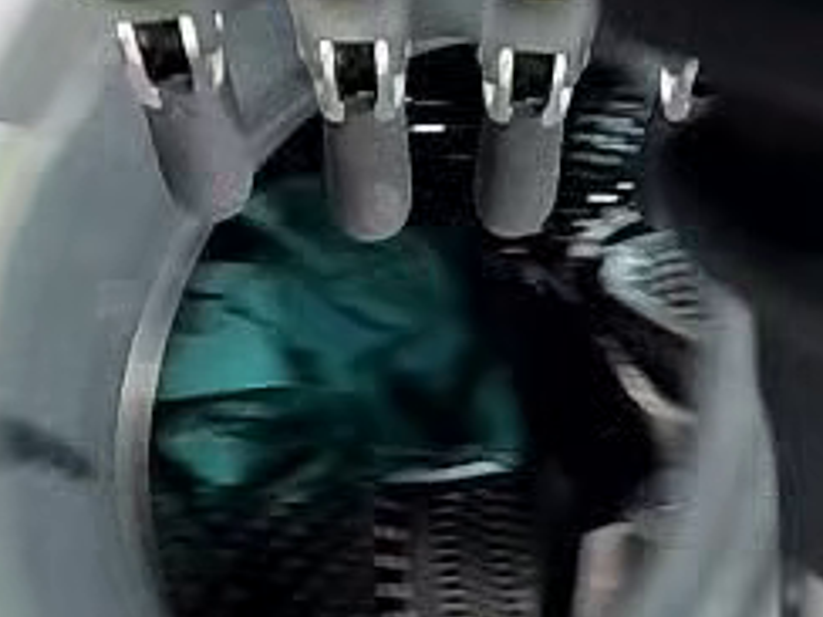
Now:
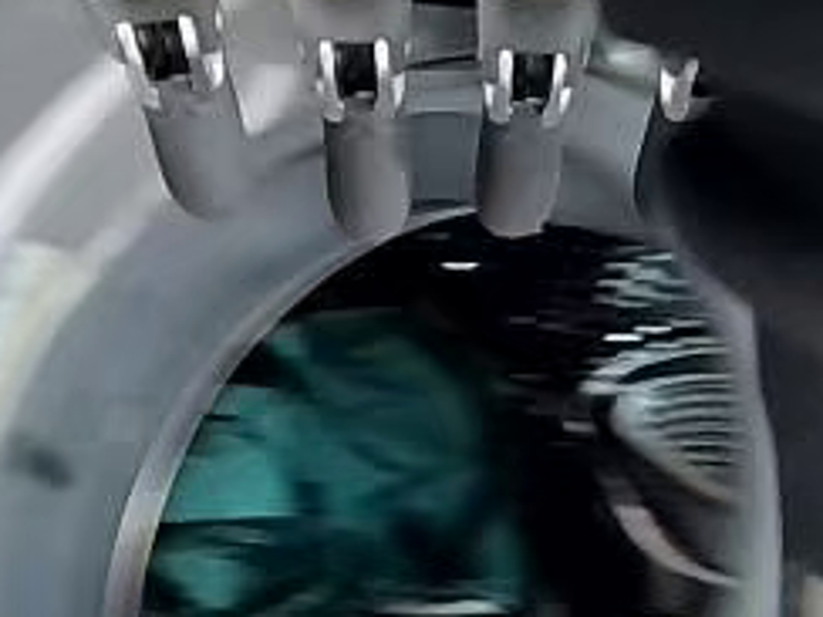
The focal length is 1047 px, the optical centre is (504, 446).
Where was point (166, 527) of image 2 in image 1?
[166, 403]
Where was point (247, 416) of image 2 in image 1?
[233, 292]
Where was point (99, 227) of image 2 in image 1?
[54, 96]
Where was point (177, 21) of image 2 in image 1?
on the gripper
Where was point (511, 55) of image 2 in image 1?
on the gripper
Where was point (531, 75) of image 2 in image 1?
on the gripper
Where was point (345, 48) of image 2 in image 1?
on the gripper
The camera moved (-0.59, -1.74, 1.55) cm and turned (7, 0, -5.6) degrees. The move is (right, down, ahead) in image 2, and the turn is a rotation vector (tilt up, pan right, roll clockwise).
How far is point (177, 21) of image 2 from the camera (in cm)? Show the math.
In image 1: it moves with the camera, so can't triangulate
Depth by eye ≈ 14.1 cm
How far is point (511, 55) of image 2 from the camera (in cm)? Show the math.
In image 1: it moves with the camera, so can't triangulate
Depth by eye ≈ 14.5 cm
